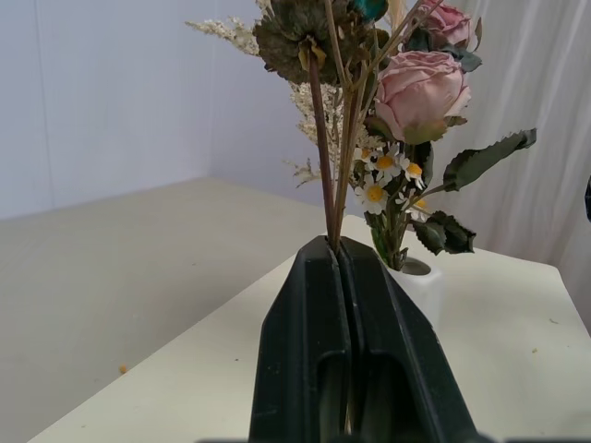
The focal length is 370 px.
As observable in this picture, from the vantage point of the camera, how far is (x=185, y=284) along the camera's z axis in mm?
436

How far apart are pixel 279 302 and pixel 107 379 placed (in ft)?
0.927

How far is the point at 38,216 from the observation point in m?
0.586

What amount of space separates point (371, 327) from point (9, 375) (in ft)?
1.096

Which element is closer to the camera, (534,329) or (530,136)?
(530,136)

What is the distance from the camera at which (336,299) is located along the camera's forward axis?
69mm

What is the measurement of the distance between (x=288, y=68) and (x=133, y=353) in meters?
0.295

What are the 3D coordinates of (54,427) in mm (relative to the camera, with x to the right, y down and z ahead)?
(-163, 138, 242)

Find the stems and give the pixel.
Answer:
[326,157]

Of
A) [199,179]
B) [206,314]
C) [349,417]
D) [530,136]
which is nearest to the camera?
[349,417]

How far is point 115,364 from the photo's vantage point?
304mm

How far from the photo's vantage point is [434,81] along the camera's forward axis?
16.5 centimetres

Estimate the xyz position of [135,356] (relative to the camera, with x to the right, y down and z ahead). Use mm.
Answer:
(-141, 117, 316)

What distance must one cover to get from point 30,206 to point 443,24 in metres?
0.628

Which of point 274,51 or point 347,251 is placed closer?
point 347,251

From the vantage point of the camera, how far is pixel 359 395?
66mm

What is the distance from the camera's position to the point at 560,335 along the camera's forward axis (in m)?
0.435

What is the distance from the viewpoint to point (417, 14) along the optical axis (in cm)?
18.5
